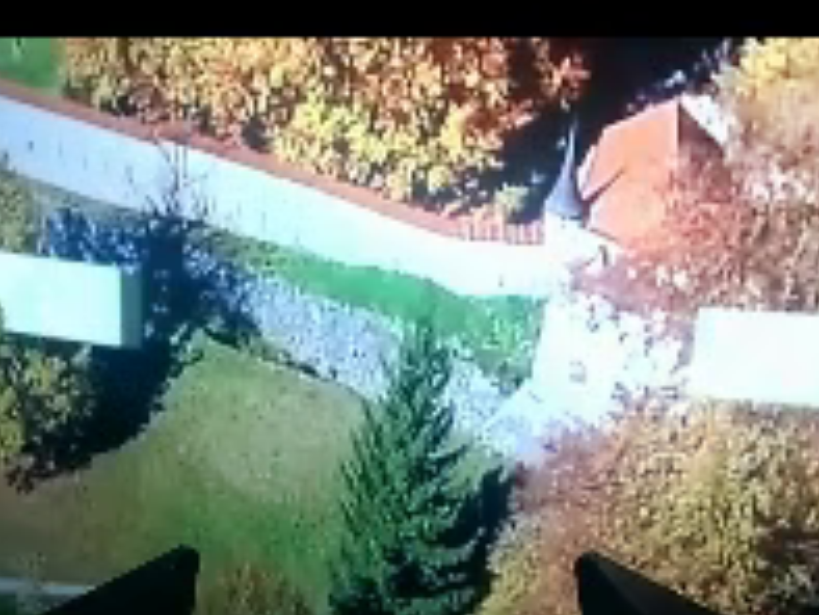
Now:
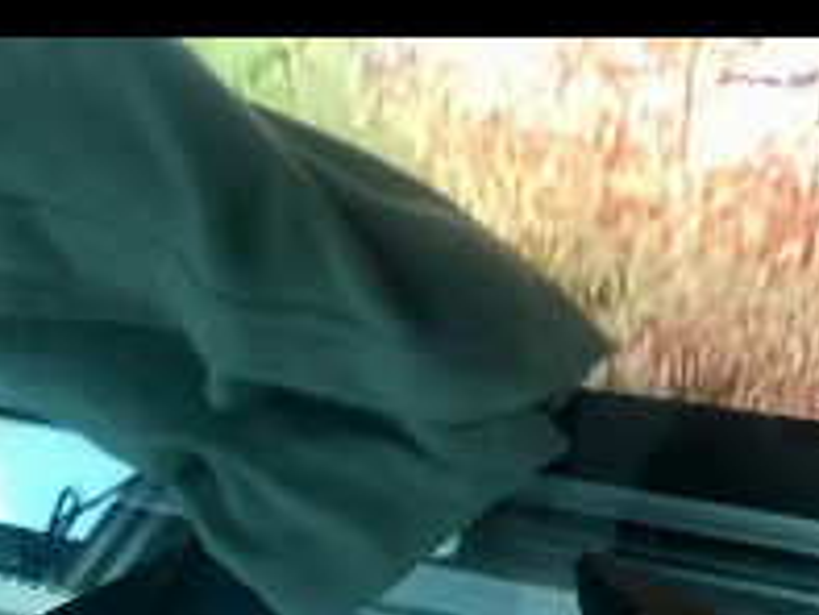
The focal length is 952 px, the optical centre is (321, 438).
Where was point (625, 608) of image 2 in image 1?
on the gripper
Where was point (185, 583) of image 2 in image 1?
on the gripper
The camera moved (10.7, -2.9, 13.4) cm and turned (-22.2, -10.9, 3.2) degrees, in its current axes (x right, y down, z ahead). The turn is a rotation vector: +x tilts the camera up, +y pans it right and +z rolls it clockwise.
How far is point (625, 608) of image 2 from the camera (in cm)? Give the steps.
Same point in image 1: it moves with the camera, so can't triangulate
Estimated depth ≈ 14.1 cm
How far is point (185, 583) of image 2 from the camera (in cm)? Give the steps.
Same point in image 1: it moves with the camera, so can't triangulate
Estimated depth ≈ 15.8 cm
